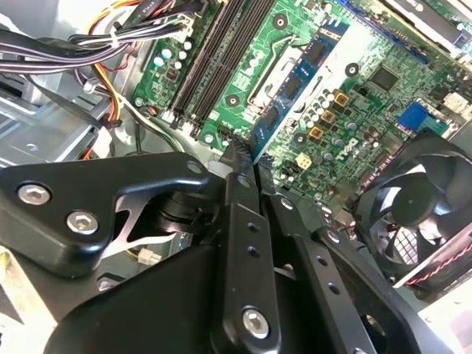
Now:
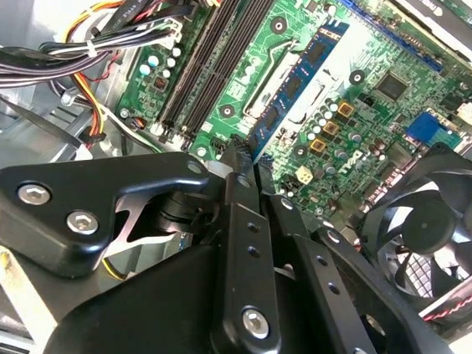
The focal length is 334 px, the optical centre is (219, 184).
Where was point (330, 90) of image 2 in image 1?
[327, 81]
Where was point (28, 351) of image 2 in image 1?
hidden
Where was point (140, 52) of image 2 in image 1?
[154, 45]
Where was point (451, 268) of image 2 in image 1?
[435, 239]
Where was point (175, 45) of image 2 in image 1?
[186, 39]
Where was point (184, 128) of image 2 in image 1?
[193, 116]
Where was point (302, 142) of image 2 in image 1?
[302, 130]
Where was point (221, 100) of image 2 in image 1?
[227, 91]
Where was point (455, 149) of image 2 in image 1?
[443, 135]
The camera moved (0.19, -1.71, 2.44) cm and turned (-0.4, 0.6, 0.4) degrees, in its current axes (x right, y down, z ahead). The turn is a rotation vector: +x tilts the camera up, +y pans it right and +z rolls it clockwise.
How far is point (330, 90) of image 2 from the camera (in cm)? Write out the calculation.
Match in image 1: (327, 81)
Lens distortion: small
With the camera's turn undone = (327, 81) rotated by (0.4, -0.6, -0.4) degrees = (323, 78)
Parallax in y = 78 - 90 = -12 px
Pixels from centre = 78 - 184 = -106 px
Depth = (focal length * move down - pixels from centre * move ahead) / parallax = (334 * (-1.71) - (-106) * 2.44) / (-12) = (-571.14 - (-258.64)) / (-12) = -312.5 / (-12) = 26.0 cm
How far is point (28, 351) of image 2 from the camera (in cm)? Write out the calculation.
Match in image 1: hidden, so can't triangulate
Depth by eye ≈ 19.8 cm
